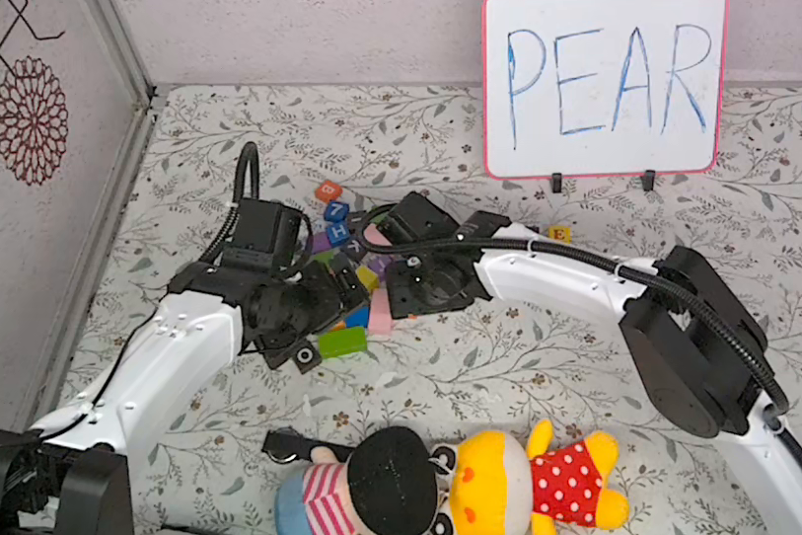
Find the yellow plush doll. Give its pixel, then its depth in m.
(502, 492), 0.763 m
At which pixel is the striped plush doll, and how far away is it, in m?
(384, 493), 0.743 m
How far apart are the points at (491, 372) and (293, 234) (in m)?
0.345
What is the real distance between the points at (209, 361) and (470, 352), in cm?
43.1
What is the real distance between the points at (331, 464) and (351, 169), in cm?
45.9
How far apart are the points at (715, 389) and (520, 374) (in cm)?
39.2
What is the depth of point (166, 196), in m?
1.099
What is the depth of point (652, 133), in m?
1.083
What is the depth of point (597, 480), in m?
0.791
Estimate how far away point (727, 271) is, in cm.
101.8
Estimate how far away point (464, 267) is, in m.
0.703
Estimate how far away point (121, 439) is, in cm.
45.5
